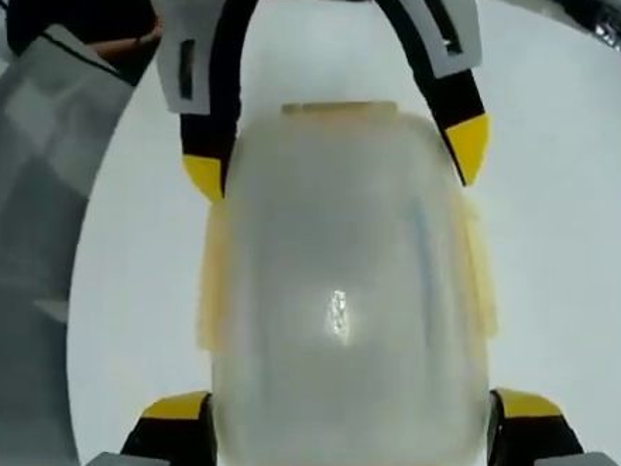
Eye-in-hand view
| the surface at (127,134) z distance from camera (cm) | 26.9 |
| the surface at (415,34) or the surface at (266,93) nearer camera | surface at (415,34) |
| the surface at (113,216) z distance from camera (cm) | 22.6 |
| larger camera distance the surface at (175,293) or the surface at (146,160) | surface at (146,160) |
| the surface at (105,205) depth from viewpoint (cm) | 23.3 |
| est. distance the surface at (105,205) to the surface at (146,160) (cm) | 5.8 |
